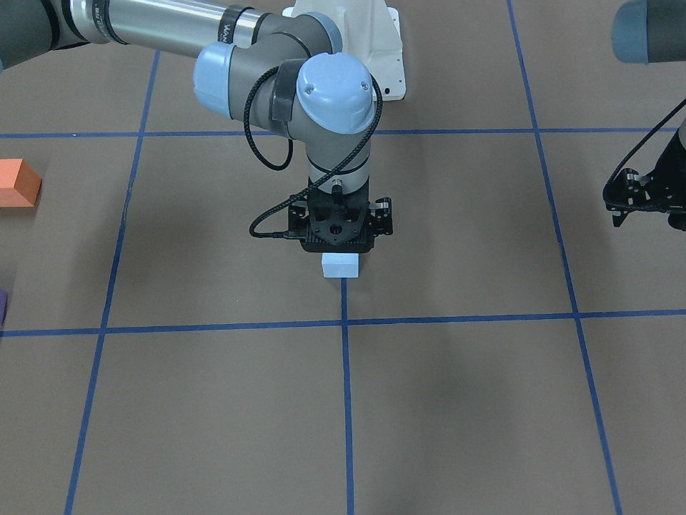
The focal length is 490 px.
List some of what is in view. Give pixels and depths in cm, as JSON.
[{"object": "orange foam block", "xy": [8, 182], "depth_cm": 84.3}]
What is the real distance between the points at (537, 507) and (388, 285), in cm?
41.2
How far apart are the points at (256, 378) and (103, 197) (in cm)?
45.3
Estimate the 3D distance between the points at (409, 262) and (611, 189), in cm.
36.6
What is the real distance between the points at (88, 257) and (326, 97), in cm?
61.8
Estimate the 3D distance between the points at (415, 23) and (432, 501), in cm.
98.5
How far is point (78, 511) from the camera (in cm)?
70.3
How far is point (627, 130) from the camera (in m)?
1.032
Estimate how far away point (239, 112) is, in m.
0.523
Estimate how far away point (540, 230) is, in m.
0.929
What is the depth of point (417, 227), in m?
0.919
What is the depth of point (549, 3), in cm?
118.6
